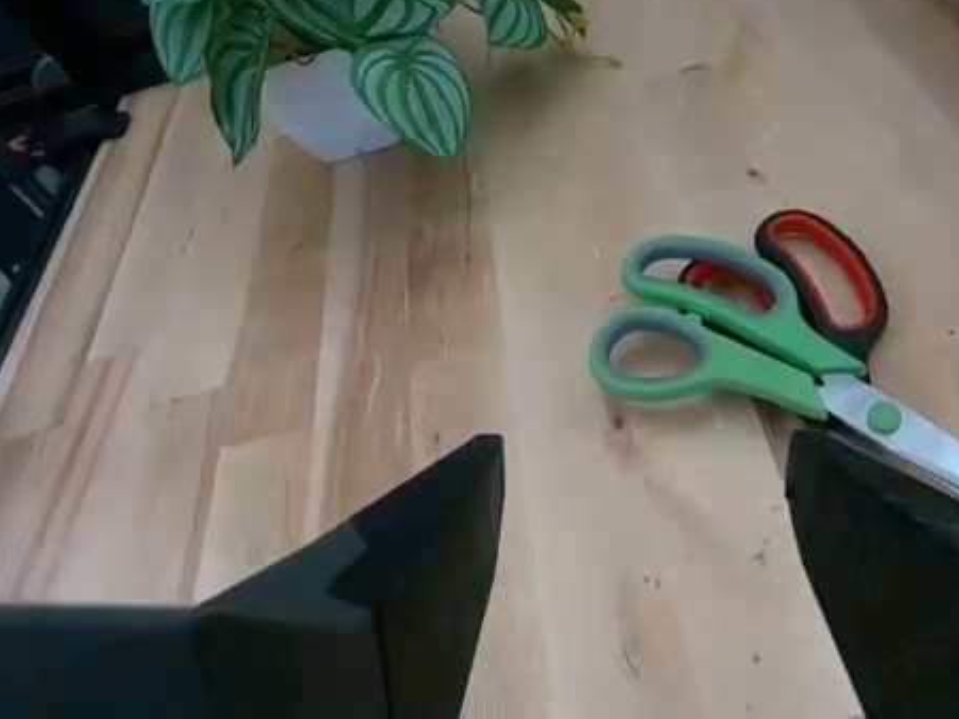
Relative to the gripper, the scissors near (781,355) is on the right.
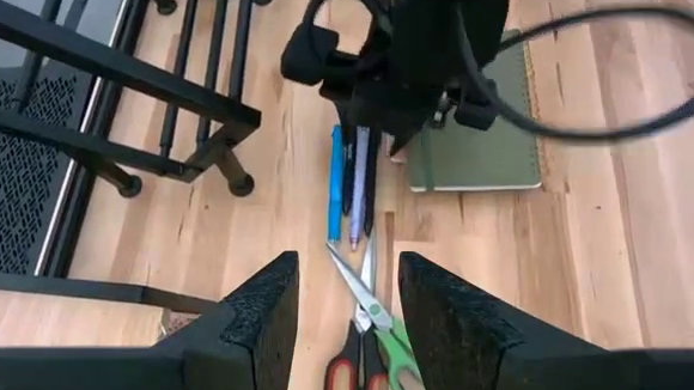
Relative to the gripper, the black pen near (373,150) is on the right.
